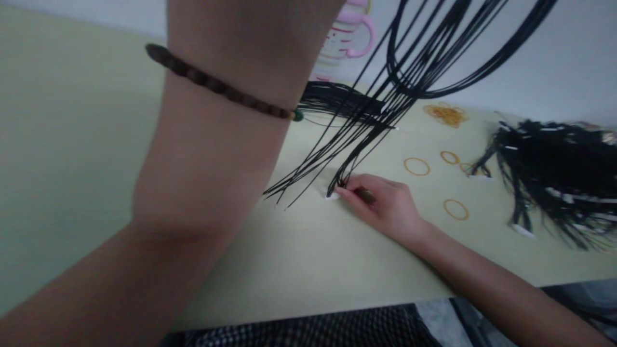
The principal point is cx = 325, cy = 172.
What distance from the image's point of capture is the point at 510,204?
0.28 m

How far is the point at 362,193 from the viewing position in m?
0.20

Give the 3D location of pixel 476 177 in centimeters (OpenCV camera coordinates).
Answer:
(30.5, 1.3, 30.8)

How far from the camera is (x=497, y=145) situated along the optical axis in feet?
1.31

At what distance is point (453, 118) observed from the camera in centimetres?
44.5

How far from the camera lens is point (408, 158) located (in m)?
0.29

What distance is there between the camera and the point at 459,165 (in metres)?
0.32

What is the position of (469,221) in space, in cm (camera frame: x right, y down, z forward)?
(22.7, 10.2, 24.1)

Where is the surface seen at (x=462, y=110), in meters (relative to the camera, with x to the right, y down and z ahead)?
(0.446, -0.268, 0.497)

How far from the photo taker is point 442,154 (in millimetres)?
329

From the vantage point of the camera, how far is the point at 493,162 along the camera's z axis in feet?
1.16

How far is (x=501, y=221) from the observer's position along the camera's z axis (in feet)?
0.83
